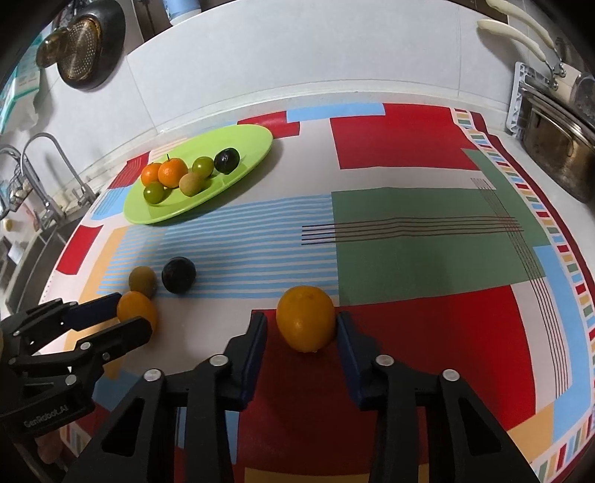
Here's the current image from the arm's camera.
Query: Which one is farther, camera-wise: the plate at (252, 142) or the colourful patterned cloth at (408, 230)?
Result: The plate
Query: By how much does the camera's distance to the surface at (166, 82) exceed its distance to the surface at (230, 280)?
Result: Around 111 millimetres
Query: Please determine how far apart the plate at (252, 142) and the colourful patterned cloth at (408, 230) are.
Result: Around 219 millimetres
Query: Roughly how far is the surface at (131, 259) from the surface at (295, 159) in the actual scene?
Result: Around 212 millimetres
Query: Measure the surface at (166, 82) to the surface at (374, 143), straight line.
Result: Around 377 millimetres
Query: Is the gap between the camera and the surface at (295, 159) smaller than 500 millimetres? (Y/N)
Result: Y
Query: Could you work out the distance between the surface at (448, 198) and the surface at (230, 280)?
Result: Around 199 millimetres
